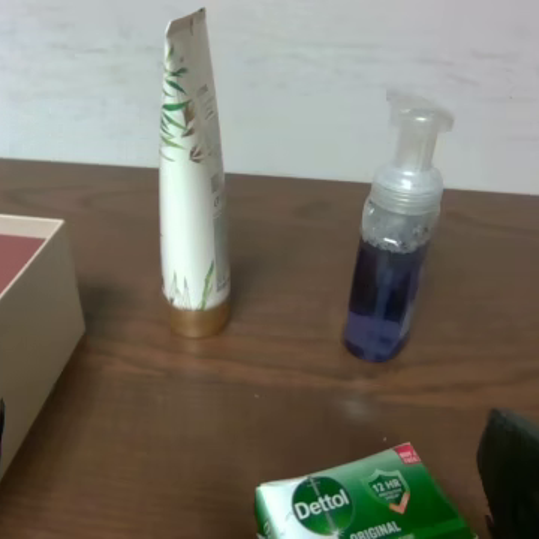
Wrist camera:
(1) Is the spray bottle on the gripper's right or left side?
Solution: right
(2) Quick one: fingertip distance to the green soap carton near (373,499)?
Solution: 131 mm
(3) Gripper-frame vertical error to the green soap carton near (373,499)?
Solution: 97 mm down
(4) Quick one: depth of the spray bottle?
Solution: 288 mm
